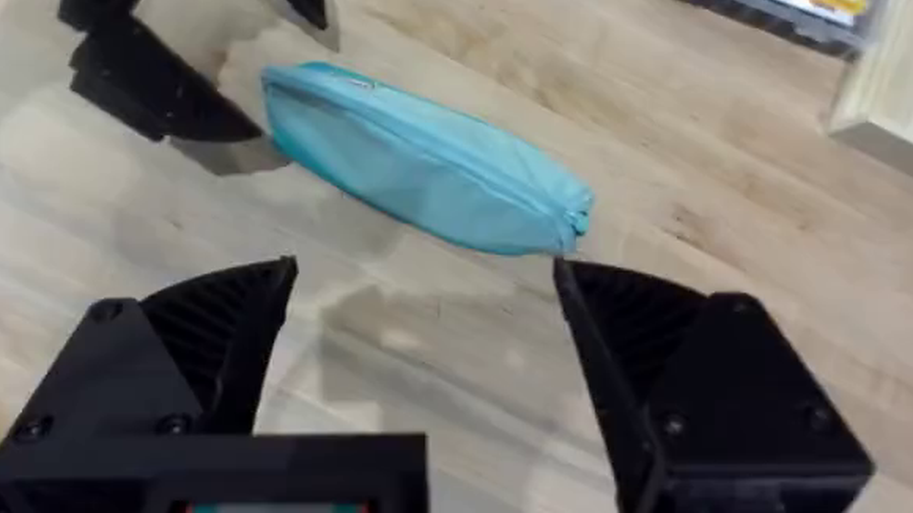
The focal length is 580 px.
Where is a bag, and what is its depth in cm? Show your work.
Pixel: (417, 158)
Opposite edges: (265, 92), (581, 233)
Apparent size = √((581 − 265)² + (233 − 92)²) = 346 px
Physical size ≈ 23.2 cm
Distance from the camera = focal length × physical size ÷ apparent size = 580 × 23.2 ÷ 346 = 38.9 cm
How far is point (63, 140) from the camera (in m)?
0.42
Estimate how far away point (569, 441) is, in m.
0.43
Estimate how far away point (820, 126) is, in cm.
48.1
